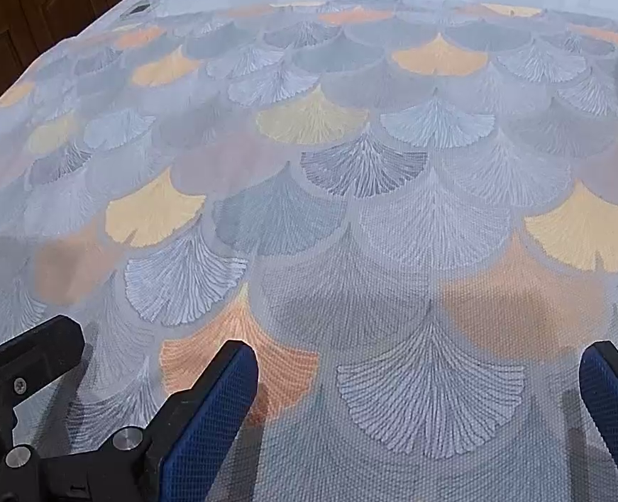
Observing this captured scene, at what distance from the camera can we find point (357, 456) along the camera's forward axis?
0.380ft

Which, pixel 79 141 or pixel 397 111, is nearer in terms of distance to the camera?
pixel 397 111

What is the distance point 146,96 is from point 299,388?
0.23 meters

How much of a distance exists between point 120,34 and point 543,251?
41.4 centimetres

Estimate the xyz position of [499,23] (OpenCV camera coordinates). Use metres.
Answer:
(0.128, -0.162, 0.257)

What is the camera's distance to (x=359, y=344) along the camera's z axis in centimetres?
13.8

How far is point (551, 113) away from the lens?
0.19m

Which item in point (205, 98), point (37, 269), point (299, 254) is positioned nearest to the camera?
point (299, 254)

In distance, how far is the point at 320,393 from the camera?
13.0cm

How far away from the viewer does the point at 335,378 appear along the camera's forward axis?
0.433 ft

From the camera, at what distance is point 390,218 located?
16.7cm

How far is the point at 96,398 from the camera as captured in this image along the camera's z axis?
0.464ft

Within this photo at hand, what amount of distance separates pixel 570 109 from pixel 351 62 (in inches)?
5.15

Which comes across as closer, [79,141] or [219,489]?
[219,489]

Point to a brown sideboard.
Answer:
(19, 8)

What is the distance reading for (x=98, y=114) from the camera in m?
0.27

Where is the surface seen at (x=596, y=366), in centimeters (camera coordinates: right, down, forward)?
(6.8, 3.0, 8.7)

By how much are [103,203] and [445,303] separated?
0.17 metres
